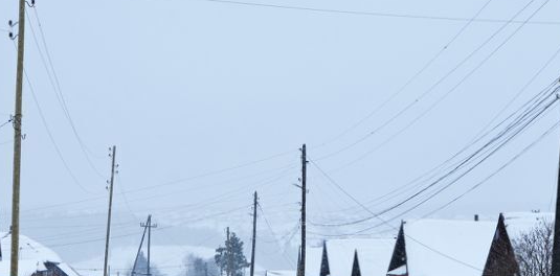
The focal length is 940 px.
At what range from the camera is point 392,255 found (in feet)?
211

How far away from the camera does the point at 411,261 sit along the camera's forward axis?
52.5m

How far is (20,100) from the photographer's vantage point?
89.4ft

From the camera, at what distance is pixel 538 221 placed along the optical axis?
37.3 metres
